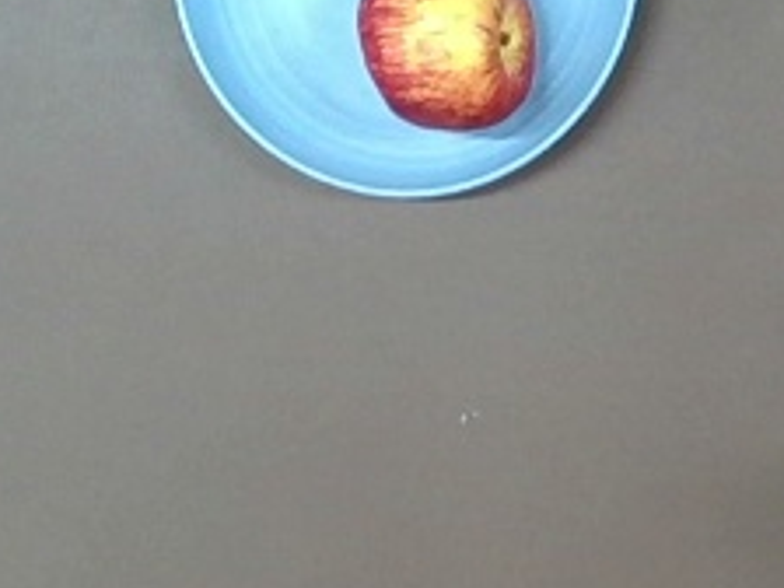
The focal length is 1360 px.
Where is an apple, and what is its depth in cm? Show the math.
Pixel: (446, 19)
Endpoints: (358, 38), (533, 38)
Size in the image = 533 - 358 = 175 px
True size ~ 6.9 cm
Depth = focal length * true size / size in the image = 1360 * 6.9 / 175 = 53.6 cm
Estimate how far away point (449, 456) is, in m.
0.630
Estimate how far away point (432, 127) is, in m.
0.560
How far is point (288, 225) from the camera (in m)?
0.618
